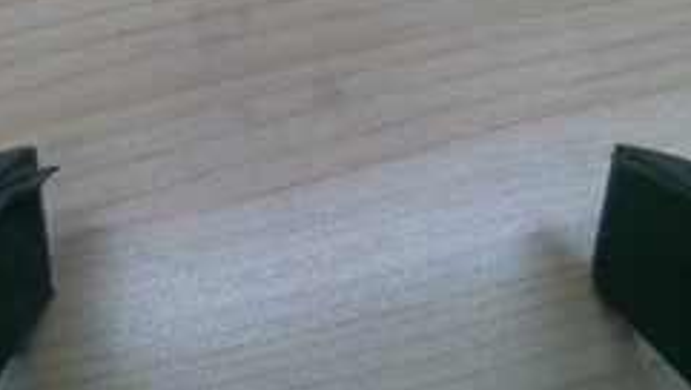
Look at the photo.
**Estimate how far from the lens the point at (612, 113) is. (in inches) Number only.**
4.9

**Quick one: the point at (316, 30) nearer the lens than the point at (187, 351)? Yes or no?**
No.

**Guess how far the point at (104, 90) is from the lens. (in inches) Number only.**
4.5

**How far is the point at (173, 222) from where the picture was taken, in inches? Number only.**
4.2

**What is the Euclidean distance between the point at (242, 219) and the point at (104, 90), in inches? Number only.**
1.5

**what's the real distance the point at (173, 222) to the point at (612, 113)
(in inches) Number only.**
3.3

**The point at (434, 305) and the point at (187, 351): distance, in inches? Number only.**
1.6

